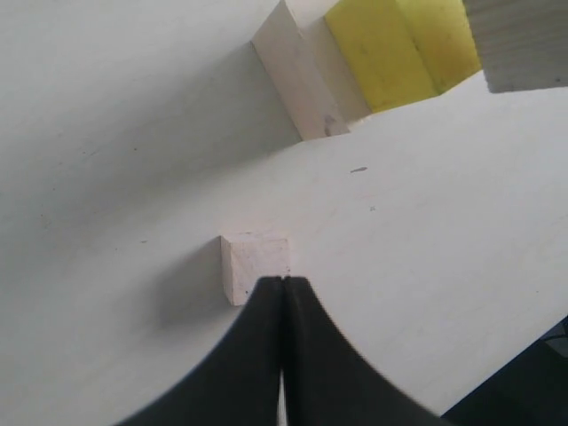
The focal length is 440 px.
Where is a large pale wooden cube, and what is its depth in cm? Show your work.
Pixel: (251, 255)
Endpoints: (223, 270), (289, 266)
Size in the image = sqrt((289 - 223)^2 + (270 - 266)^2) = 66 px
Physical size ≈ 4.4 cm
Depth = focal length * physical size / size in the image = 440 * 4.4 / 66 = 29.3 cm
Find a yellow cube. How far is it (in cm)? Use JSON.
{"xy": [406, 49], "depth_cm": 19.1}
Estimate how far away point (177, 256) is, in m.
0.298
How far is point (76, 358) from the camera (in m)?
0.283
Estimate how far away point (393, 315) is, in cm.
34.7
